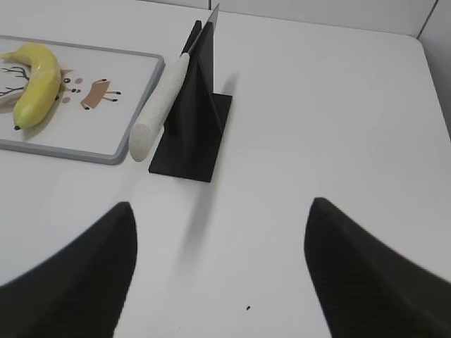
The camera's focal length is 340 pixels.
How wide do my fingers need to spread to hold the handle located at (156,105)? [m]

0.021 meters.

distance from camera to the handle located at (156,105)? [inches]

11.3 inches.

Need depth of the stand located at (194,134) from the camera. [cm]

41.8 centimeters.

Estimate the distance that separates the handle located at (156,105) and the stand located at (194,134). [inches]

5.3 inches.

